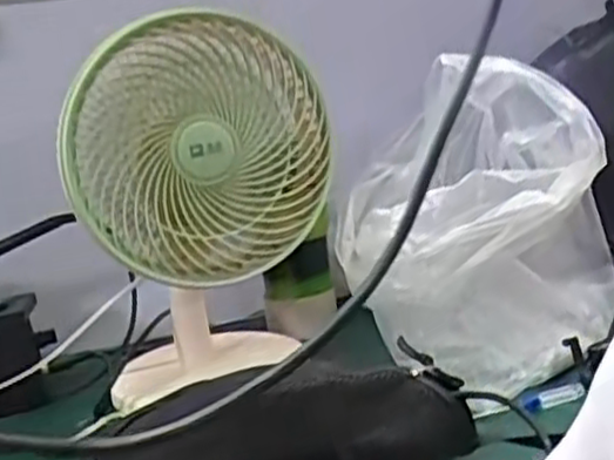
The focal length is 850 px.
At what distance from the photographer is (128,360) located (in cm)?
86.6

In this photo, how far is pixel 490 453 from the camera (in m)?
0.593

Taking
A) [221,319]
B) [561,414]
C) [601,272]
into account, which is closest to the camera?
[561,414]

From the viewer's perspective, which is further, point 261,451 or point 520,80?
point 520,80

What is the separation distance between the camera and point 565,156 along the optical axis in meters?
0.759

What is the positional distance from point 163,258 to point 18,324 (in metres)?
0.185

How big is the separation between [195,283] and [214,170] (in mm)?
99

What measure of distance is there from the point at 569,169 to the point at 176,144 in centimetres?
33.6

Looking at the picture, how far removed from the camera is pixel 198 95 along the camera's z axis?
2.527 ft

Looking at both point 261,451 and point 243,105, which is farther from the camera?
point 243,105

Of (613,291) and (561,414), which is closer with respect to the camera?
(561,414)

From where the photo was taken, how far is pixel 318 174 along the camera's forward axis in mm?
748

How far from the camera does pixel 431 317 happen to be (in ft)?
2.478

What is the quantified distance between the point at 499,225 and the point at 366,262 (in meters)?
0.123

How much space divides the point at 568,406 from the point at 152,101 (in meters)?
0.418

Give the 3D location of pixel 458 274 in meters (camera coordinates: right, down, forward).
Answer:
(0.132, 0.039, 0.749)

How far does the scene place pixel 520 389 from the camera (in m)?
0.716

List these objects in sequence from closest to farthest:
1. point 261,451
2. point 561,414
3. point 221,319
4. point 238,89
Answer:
1. point 261,451
2. point 561,414
3. point 238,89
4. point 221,319

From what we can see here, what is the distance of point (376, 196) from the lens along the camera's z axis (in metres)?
0.834

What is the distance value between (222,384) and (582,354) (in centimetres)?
32.2

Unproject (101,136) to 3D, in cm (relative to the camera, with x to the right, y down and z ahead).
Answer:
(-16.7, -7.6, 69.2)

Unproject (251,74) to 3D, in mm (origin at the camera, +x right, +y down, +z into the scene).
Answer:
(-49, -139, 762)

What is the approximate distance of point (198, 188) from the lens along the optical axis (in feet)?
2.351
